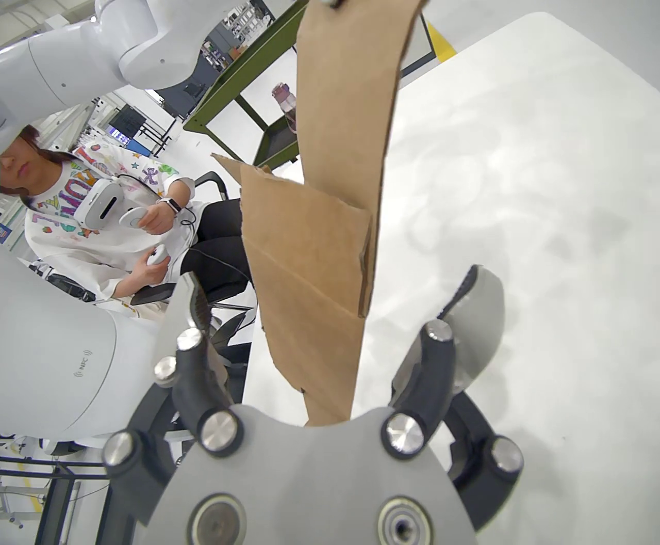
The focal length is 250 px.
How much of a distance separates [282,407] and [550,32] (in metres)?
0.675

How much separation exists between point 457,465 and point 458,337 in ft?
0.123

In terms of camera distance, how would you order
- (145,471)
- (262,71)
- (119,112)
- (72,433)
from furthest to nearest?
(119,112) > (262,71) > (72,433) > (145,471)

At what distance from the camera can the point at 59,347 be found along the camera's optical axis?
30.4 cm

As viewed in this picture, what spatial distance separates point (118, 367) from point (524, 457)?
52.7 cm

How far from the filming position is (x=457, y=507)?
4.4 cm

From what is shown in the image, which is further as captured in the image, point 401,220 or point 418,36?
point 418,36

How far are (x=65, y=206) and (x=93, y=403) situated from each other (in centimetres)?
58.9

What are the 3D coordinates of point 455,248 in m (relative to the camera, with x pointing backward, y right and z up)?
(-0.280, 0.153, 0.011)

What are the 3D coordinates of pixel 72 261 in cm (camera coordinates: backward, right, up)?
(-66.6, -72.8, -1.5)

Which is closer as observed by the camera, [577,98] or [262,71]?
[577,98]

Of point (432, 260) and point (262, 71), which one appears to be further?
point (262, 71)

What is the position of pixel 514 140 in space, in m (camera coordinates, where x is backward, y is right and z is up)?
(-0.286, 0.236, 0.144)

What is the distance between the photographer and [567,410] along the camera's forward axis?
0.166m

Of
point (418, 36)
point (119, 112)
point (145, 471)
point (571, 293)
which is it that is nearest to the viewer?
point (145, 471)

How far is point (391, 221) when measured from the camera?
1.172 ft

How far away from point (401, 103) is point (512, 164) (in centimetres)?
26.0

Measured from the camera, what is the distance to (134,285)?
2.329ft

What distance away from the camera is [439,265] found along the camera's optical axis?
0.284 metres

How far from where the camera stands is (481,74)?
1.175 feet

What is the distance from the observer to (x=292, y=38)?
0.654m

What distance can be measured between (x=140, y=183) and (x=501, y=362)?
96.8 centimetres

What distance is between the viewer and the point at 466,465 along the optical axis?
0.208 feet
